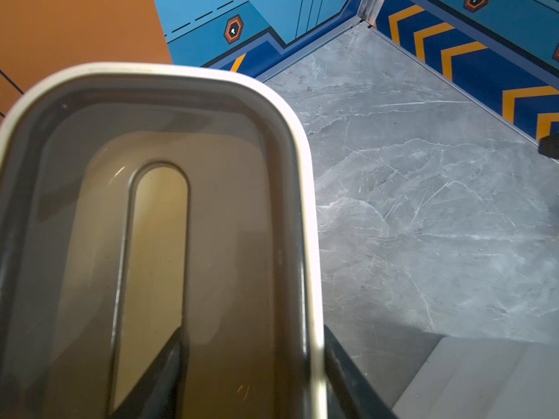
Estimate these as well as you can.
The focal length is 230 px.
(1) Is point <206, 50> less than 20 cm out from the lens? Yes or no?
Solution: no
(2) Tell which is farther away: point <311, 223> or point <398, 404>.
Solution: point <398, 404>
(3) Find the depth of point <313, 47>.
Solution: 60.4 cm
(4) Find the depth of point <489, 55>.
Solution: 58.7 cm
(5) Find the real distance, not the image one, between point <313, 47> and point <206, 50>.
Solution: 30.9 cm
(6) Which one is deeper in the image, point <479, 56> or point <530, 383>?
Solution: point <479, 56>
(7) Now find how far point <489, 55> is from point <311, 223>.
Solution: 76.0 cm
